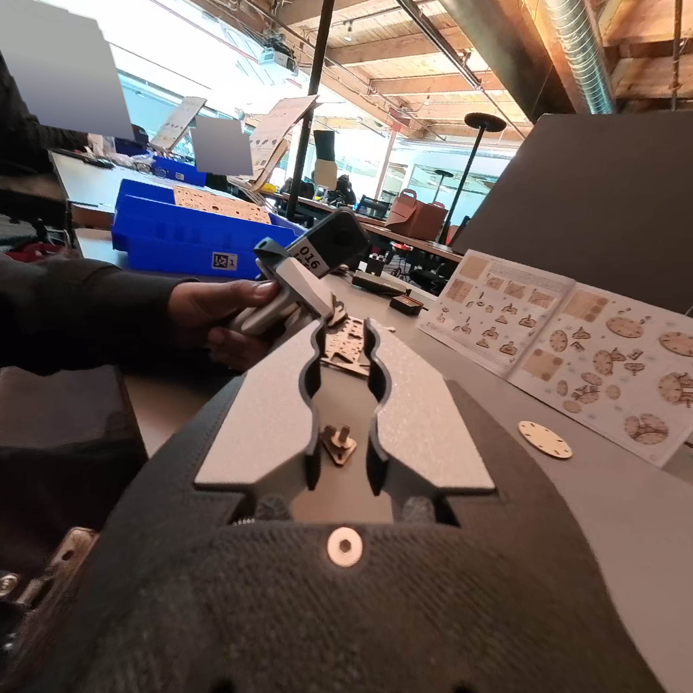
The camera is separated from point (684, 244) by 0.37 metres.
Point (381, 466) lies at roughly 0.07 metres from the camera.
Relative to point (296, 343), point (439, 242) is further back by 3.25 metres.
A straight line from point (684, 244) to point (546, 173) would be 0.22 metres long.
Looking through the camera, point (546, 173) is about 0.49 metres away.
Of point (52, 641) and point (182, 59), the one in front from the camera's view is point (52, 641).
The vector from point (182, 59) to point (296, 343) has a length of 6.91 metres.
